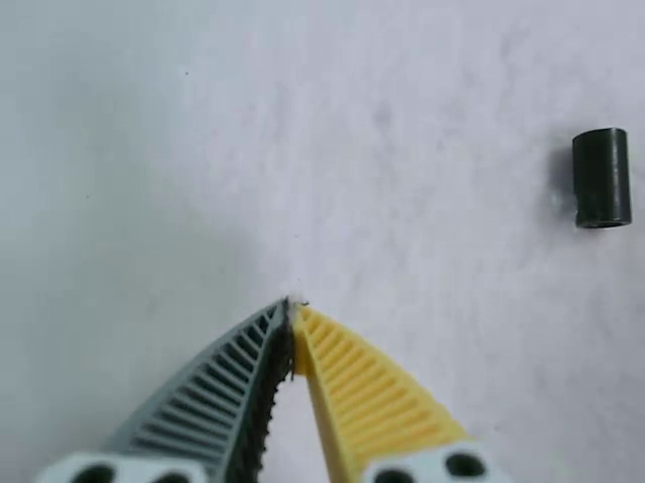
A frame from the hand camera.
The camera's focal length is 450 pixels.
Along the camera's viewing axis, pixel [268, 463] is 7 inches out.
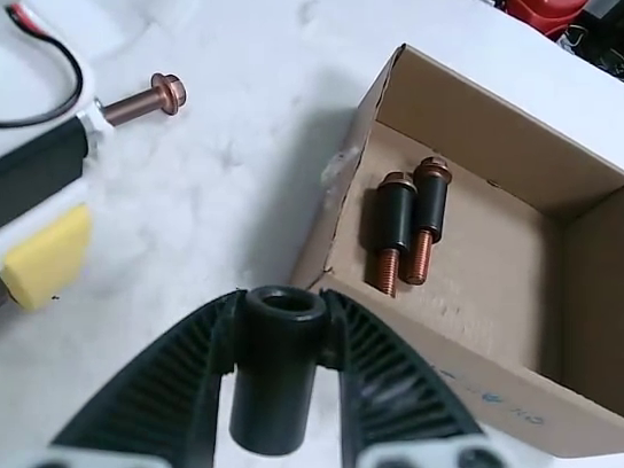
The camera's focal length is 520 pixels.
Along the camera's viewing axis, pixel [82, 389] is 7 inches out.
